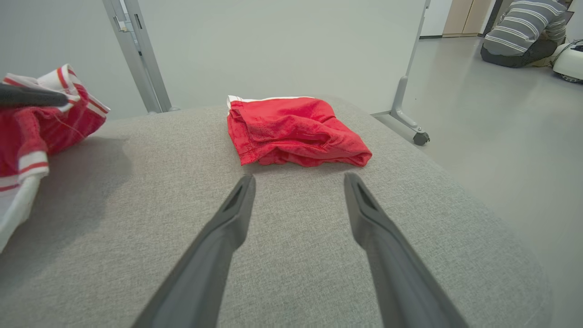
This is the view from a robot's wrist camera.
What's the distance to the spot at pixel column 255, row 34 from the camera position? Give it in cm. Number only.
64.8
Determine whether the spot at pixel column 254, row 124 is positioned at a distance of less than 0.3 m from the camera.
Yep.
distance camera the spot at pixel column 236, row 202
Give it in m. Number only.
0.091
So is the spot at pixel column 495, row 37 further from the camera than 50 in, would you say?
Yep.
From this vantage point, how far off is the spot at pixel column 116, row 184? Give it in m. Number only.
0.244
